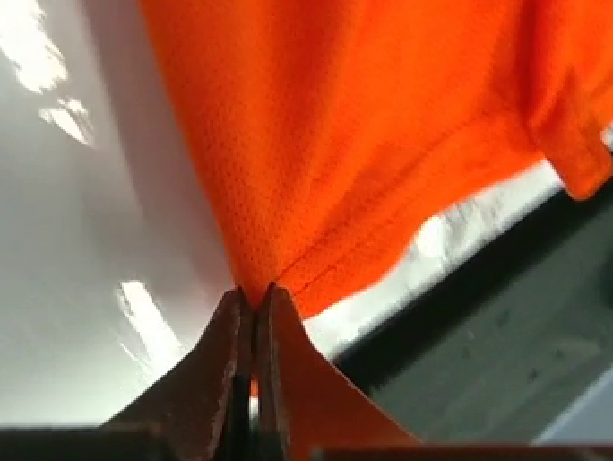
Q: Please determine how far apart the surface at column 479, row 99 and the surface at column 275, row 117 are.
A: ~69 millimeters.
Q: Which object has the greater depth, the surface at column 405, row 304 or the surface at column 24, row 255?
A: The surface at column 405, row 304.
Q: I'd like to know the distance between the surface at column 526, row 42 and the surface at column 24, row 255.
A: ~135 millimeters.
Q: Which one's nearer, the surface at column 479, row 99 or the surface at column 208, row 167?
A: The surface at column 208, row 167.
Q: So which is further, the surface at column 526, row 42 or the surface at column 275, row 117?
A: The surface at column 526, row 42.
